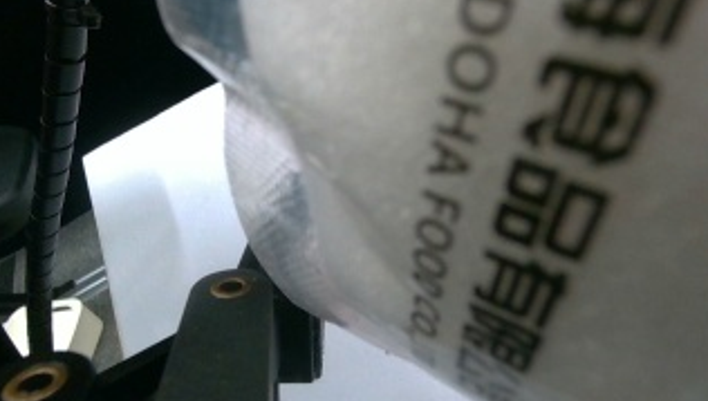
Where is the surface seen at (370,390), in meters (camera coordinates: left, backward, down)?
(-0.007, -0.209, 0.081)

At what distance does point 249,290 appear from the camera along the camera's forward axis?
0.285ft

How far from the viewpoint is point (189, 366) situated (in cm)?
7.0

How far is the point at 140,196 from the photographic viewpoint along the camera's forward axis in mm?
333

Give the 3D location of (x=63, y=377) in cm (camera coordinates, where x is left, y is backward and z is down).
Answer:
(4.0, -6.8, 2.4)

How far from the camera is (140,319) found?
268 millimetres

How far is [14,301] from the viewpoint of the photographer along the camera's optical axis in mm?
1178

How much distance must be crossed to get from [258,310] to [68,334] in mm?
1170

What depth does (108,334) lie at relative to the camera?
114.0 cm

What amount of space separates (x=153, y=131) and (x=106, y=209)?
7.6cm

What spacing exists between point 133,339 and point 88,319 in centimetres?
99.9

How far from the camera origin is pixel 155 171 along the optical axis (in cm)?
34.5

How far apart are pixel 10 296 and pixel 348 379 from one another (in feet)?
4.298

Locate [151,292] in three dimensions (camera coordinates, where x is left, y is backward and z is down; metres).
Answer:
(0.115, -0.277, 0.052)

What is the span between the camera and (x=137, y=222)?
31.6 centimetres

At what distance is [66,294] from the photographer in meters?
1.202

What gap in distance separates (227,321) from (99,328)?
1236 mm

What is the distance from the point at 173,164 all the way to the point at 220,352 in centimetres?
29.7
